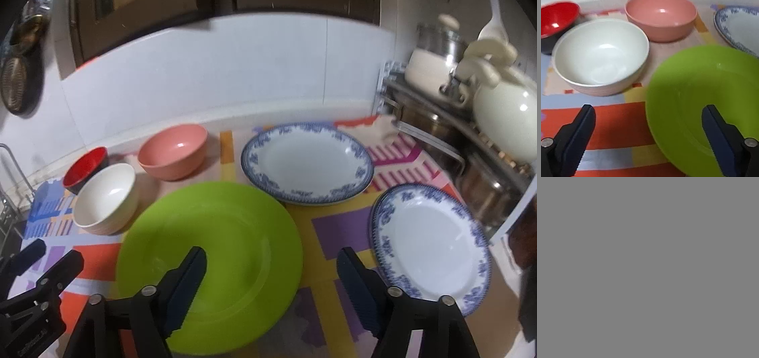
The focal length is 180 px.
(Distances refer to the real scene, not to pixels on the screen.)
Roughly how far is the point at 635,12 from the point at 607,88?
0.604 feet

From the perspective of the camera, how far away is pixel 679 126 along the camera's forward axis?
202 millimetres

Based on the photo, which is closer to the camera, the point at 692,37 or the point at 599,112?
the point at 599,112

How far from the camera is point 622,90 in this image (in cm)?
22.4

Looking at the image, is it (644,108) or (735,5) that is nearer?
(644,108)

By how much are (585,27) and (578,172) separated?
202mm

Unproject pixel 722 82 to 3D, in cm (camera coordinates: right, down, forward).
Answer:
(10.6, -0.7, 24.9)

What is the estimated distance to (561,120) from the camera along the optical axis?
0.212m

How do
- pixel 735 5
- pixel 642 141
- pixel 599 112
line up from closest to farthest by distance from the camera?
pixel 642 141
pixel 599 112
pixel 735 5

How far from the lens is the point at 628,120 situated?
21.7cm

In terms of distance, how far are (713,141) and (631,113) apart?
14.3cm

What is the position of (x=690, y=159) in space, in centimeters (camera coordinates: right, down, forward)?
(4.1, 7.5, 17.3)

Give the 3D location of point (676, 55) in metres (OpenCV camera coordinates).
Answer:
(0.039, -0.049, 0.262)

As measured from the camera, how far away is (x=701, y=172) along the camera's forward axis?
162 mm

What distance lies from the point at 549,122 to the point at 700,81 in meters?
0.215

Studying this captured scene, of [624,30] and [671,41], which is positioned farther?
[671,41]

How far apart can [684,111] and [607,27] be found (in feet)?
0.550

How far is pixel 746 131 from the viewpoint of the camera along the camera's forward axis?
202 millimetres

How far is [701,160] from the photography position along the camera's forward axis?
173 millimetres

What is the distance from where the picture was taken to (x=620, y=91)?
9.60 inches

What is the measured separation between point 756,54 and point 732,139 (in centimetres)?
27.1

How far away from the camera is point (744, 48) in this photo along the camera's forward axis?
0.953 feet

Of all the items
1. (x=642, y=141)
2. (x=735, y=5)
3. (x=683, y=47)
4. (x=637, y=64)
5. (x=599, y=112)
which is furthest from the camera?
(x=735, y=5)
